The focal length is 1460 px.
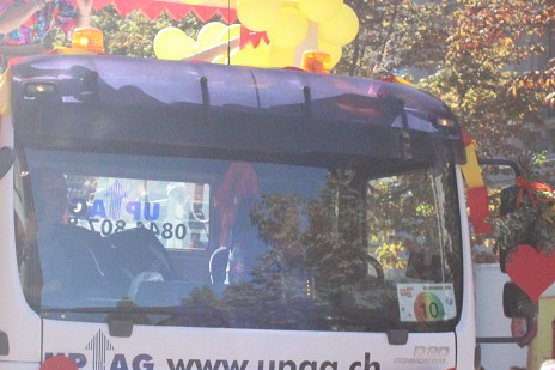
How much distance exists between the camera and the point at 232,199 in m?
5.75

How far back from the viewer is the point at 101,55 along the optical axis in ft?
19.1

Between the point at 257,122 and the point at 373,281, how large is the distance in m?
0.80

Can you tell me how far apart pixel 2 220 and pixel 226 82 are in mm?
1107

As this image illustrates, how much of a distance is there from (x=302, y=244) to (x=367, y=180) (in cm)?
45

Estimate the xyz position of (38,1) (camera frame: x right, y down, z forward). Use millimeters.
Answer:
(-1221, -938, 7398)

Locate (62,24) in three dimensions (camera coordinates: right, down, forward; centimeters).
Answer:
(-111, -83, 751)

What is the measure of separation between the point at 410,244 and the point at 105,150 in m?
1.37

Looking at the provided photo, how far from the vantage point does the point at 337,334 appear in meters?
5.69

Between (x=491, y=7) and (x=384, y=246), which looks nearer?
(x=384, y=246)

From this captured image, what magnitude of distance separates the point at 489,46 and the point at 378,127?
45.2 ft

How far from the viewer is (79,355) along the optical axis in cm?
524

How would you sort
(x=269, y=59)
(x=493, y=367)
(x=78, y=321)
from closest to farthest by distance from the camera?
1. (x=78, y=321)
2. (x=269, y=59)
3. (x=493, y=367)

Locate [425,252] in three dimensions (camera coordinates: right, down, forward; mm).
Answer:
(606, 276, 6054)

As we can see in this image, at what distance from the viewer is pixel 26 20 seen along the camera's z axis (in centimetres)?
739

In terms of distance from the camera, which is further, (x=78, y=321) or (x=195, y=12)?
(x=195, y=12)

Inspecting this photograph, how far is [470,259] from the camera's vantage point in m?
6.11

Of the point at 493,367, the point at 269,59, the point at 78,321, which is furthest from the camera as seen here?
the point at 493,367

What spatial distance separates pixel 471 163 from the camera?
6262 millimetres

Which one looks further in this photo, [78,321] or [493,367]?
[493,367]

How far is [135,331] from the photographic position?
532cm

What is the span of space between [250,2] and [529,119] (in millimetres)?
14062

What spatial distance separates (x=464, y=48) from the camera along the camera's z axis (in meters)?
19.4
